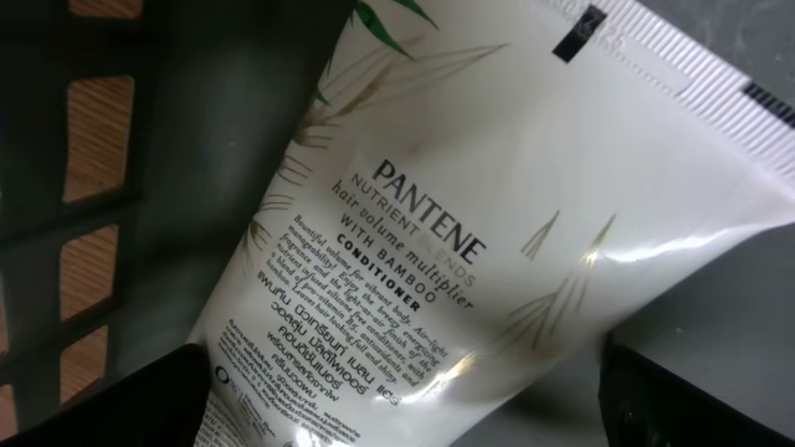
Q1. How long is a straight line from the fingertips to the white Pantene tube located at (537, 157) (inches)? Tell me briefly.
A1. 2.3 inches away.

